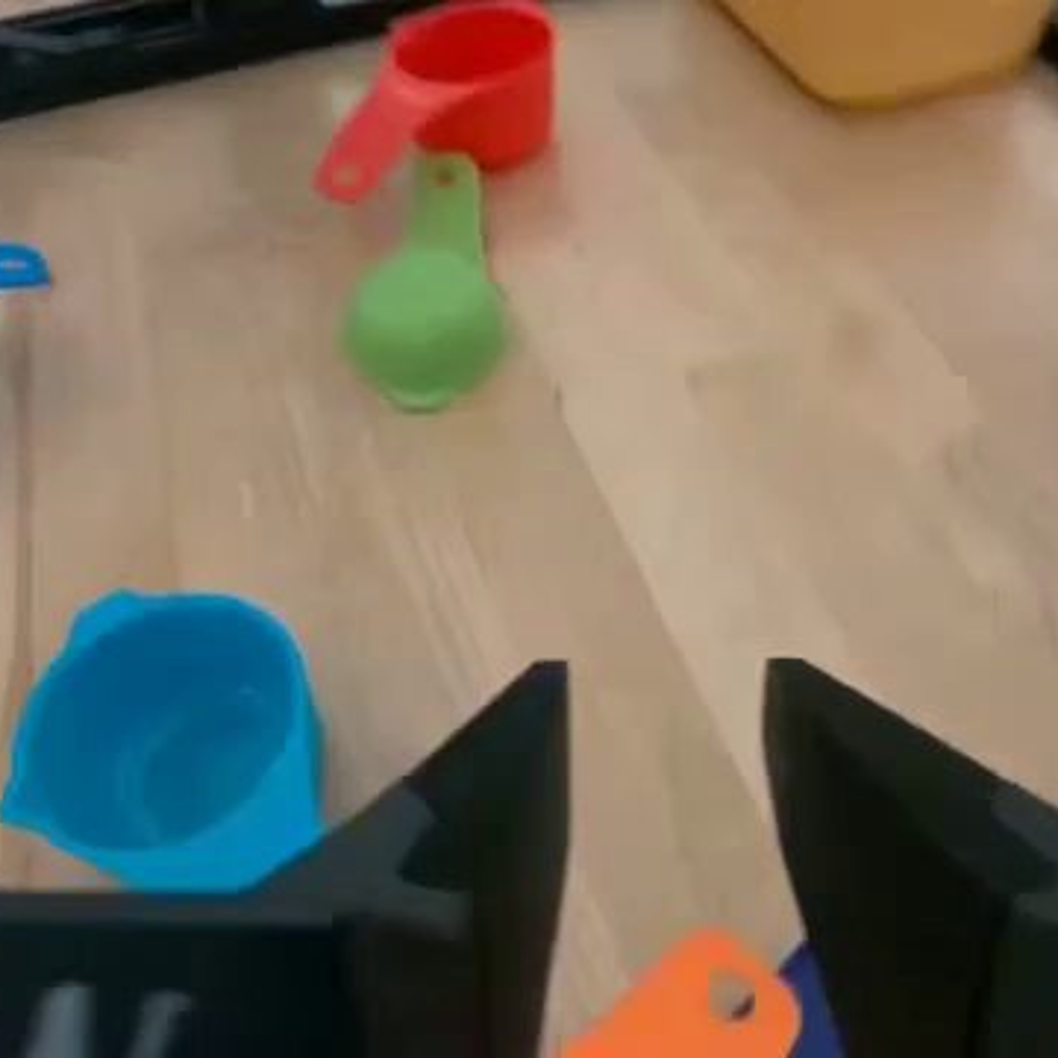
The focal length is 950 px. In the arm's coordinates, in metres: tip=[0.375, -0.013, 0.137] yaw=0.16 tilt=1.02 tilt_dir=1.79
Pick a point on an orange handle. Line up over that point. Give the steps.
Orange handle: at (677, 994)
Where the gripper would land: (676, 988)
Offset right in the picture ≈ 0.000 m
Offset up in the picture ≈ -0.001 m
Picture right, in the arm's axes = (cos(yaw), sin(yaw)) = (cos(0.16), sin(0.16)) = (0.987, 0.159)
Picture up, in the arm's axes = (-sin(yaw), cos(yaw)) = (-0.159, 0.987)
Move = offset right * picture right + offset up * picture up = 0.000 * (0.987, 0.159) + (-0.001) * (-0.159, 0.987) = (0.000, -0.001) m
New position = tip + move = (0.375, -0.013) + (0.000, -0.001) = (0.375, -0.014) m
Distance to move = sqrt(0.000^2 + (-0.001)^2) = 0.001 m
Lined up to begin with (within 0.02 m)? 0.001 < 0.02, so yes
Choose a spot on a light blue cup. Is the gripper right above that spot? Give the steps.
Light blue cup: at (168, 733)
Where the gripper would land: (676, 988)
Offset right in the picture ≈ -0.138 m
Offset up in the picture ≈ 0.067 m
Picture right, in the arm's axes = (cos(yaw), sin(yaw)) = (cos(0.16), sin(0.16)) = (0.987, 0.159)
Picture up, in the arm's axes = (-sin(yaw), cos(yaw)) = (-0.159, 0.987)
Move = offset right * picture right + offset up * picture up = -0.138 * (0.987, 0.159) + 0.067 * (-0.159, 0.987) = (-0.147, 0.044) m
New position = tip + move = (0.375, -0.013) + (-0.147, 0.044) = (0.228, 0.031) m
Distance to move = sqrt((-0.147)^2 + 0.044^2) = 0.153 m
Lined up (within 0.02 m)? 0.153 >= 0.02, so no
